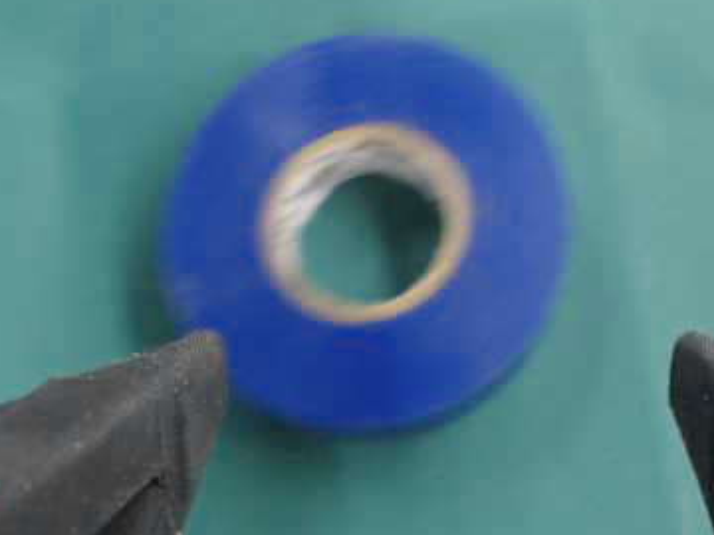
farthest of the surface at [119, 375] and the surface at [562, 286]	surface at [562, 286]
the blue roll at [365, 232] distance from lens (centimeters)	24.5
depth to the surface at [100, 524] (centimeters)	12.9
